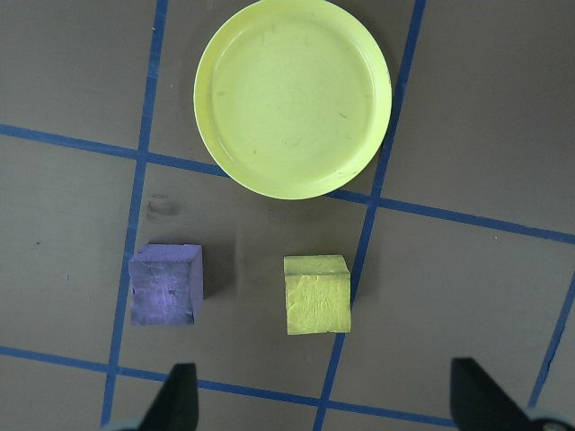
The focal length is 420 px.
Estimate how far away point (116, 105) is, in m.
0.40
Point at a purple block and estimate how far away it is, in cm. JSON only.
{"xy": [166, 274], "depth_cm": 37.6}
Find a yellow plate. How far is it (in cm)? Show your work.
Pixel: (292, 87)
Edge pixels: (194, 99), (391, 99)
Size in pixels = 391 - 194 = 197 px
Actual size ~ 18.4 cm
Depth = focal length * actual size / size in pixels = 420 * 18.4 / 197 = 39.2 cm
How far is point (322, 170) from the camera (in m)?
0.41
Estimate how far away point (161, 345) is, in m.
0.45
